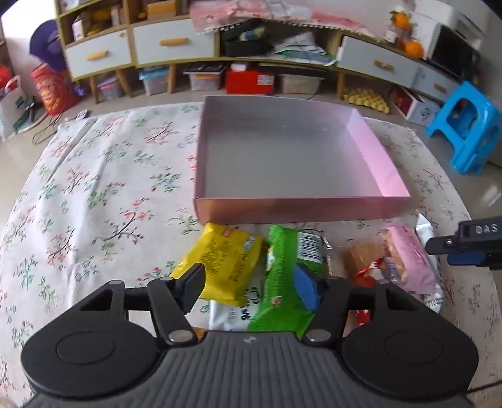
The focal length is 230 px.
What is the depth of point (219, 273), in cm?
17.2
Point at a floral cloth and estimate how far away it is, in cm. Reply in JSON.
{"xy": [94, 188], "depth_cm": 25.4}
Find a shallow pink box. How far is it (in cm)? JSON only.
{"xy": [370, 151], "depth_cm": 30.9}
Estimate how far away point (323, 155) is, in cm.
32.0
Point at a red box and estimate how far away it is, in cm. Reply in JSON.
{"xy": [248, 80], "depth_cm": 95.1}
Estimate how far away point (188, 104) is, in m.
0.368
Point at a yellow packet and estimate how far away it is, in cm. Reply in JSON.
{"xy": [226, 254], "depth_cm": 18.7}
